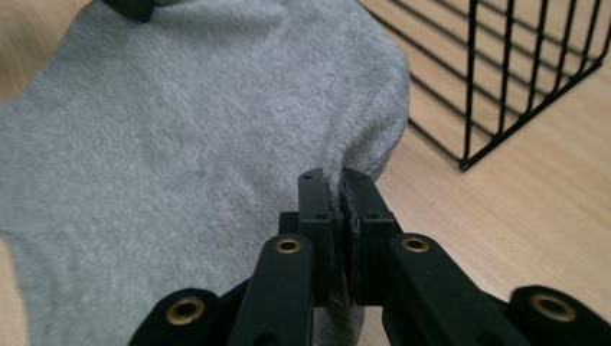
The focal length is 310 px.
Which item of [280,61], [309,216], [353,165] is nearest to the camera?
[309,216]

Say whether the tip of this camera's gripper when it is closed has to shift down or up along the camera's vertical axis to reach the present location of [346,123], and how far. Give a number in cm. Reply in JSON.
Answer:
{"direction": "up", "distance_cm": 2.8}

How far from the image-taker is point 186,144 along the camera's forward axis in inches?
7.71

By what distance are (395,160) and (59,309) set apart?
0.197 metres

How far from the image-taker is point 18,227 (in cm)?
18.5

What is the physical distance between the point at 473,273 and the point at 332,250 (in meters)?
0.117

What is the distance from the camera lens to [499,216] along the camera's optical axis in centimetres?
17.4

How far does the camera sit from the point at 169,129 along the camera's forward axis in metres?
0.202

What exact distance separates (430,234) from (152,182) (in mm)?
165

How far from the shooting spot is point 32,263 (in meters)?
0.170

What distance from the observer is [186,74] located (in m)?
0.219

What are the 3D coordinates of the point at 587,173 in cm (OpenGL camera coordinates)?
(17.0, -0.1, -18.8)

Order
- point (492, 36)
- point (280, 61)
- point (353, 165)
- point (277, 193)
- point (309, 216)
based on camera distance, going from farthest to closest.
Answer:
1. point (492, 36)
2. point (280, 61)
3. point (277, 193)
4. point (353, 165)
5. point (309, 216)

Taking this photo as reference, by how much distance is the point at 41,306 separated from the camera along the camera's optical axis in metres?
0.156

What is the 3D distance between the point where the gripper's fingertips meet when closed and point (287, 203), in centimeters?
5.4

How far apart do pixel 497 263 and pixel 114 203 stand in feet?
0.715

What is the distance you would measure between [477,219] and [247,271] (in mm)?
128

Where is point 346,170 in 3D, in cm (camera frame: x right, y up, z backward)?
(1.5, 0.1, -11.2)

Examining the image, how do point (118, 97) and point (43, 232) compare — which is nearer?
point (43, 232)

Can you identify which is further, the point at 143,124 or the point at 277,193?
the point at 143,124

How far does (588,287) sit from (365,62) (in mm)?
159

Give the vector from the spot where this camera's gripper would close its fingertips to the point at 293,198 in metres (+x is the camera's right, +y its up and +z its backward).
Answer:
(-0.015, -0.007, -0.050)

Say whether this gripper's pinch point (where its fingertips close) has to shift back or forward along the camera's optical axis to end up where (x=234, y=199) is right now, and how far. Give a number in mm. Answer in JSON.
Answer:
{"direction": "forward", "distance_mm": 62}

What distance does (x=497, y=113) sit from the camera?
0.696 ft

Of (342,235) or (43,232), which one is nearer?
(342,235)

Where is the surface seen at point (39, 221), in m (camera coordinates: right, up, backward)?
(-0.158, -0.029, -0.185)

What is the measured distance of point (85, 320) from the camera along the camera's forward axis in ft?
0.485
